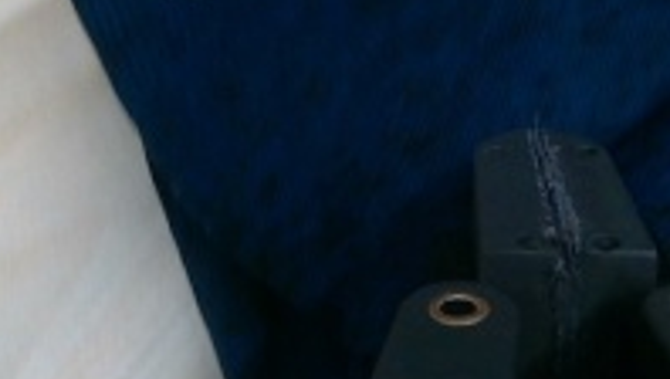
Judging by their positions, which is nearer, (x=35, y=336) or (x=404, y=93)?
(x=404, y=93)

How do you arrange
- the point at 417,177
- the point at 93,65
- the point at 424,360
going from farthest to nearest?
the point at 93,65
the point at 417,177
the point at 424,360

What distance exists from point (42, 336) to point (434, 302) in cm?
10.8

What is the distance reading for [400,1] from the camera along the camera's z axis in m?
0.12

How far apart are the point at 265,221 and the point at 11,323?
66 millimetres

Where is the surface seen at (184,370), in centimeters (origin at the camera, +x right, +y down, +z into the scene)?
(-2.8, 3.5, 15.1)

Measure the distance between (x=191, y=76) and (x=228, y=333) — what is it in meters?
0.04

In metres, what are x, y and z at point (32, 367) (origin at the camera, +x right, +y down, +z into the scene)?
(-0.057, 0.034, 0.155)

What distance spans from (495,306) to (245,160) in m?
0.06

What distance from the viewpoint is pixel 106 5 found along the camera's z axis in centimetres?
12.8

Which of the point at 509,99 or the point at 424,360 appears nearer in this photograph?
the point at 424,360

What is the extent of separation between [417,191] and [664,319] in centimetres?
5.2

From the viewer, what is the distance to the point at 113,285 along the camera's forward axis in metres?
0.16

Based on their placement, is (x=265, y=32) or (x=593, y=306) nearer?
(x=593, y=306)

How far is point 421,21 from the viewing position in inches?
4.70

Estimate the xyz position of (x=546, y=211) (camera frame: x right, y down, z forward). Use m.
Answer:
(0.025, 0.003, 0.085)

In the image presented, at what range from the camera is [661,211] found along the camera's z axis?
116 mm

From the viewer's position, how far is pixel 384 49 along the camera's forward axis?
11.8cm

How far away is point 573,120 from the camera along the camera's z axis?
0.385ft

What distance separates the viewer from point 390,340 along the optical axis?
69 millimetres

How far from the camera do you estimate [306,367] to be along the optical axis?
0.13m

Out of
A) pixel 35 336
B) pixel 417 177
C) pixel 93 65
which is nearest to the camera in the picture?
pixel 417 177
